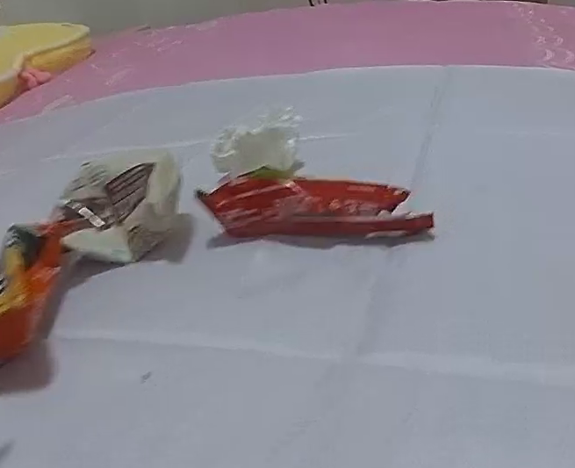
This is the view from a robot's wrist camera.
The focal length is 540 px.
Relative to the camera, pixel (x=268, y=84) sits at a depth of twenty-six inches.
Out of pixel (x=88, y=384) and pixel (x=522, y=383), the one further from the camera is pixel (x=88, y=384).
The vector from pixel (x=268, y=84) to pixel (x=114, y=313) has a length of eighteen inches.
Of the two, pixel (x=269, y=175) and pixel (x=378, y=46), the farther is pixel (x=378, y=46).
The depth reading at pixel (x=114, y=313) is eleven inches.
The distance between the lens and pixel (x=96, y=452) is eight inches.
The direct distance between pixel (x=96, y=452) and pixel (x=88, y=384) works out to two inches.
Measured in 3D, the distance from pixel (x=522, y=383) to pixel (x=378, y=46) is twenty-six inches.
